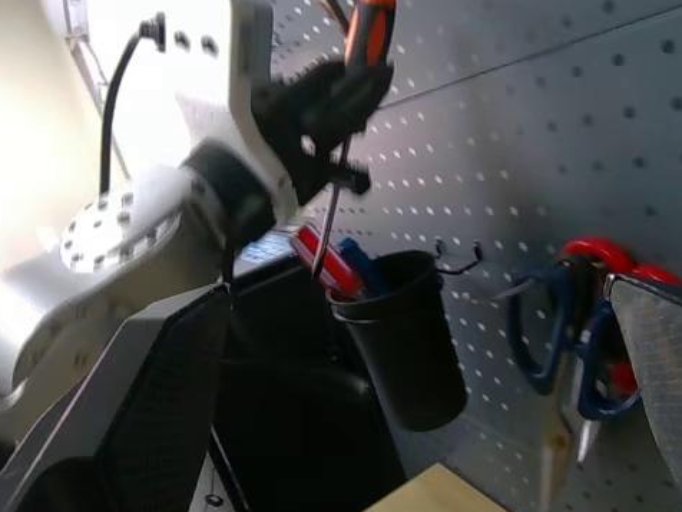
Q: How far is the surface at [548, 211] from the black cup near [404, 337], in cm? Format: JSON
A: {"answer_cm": 12.4}
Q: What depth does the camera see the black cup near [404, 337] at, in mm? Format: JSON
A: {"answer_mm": 376}
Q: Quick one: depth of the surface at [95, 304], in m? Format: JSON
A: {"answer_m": 0.203}
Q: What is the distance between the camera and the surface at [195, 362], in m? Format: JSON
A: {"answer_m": 0.087}
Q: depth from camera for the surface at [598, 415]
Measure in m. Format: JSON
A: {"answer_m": 0.318}
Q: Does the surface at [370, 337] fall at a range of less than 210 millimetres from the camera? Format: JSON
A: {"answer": false}
